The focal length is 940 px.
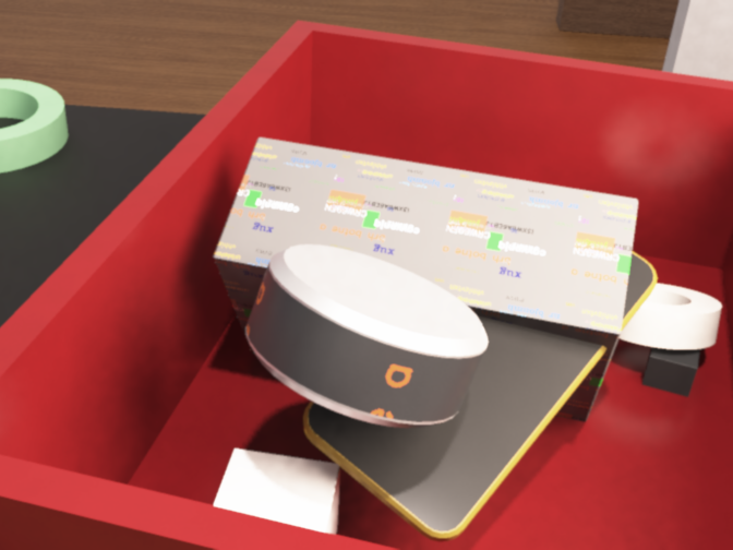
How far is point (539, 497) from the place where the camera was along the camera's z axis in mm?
427

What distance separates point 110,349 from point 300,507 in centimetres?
9.8

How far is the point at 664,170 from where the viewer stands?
0.570 m

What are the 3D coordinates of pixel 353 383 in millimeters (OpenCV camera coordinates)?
(-4, 36, 309)

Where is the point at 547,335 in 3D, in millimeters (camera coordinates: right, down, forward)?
(76, 25, 397)

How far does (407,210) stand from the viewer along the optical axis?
16.52 inches

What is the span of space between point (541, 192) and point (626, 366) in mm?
139

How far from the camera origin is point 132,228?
1.238ft

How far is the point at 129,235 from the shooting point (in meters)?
0.374

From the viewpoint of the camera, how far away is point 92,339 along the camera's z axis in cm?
35.9

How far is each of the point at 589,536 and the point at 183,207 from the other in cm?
23.0

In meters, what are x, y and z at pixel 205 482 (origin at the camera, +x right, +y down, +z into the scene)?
(-0.072, 0.093, 0.423)

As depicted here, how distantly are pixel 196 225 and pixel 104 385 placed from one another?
99mm

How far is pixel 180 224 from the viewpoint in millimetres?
425

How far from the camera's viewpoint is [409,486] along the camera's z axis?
0.360 metres

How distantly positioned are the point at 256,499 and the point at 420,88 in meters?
0.304

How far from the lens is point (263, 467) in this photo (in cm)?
38.0
